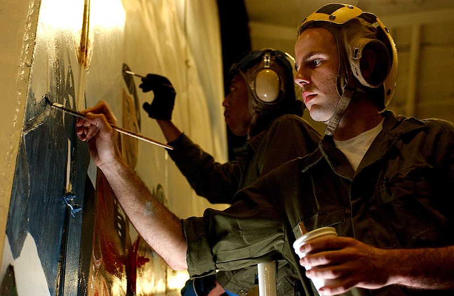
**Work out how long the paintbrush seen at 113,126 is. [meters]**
It comes to about 0.28m.

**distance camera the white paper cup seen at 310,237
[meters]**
It's roughly 1.47m from the lens.

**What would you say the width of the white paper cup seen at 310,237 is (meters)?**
Just about 0.08m.

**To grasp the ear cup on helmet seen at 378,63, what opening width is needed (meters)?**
0.09m, roughly.

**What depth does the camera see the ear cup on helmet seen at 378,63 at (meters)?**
Its depth is about 1.96m.

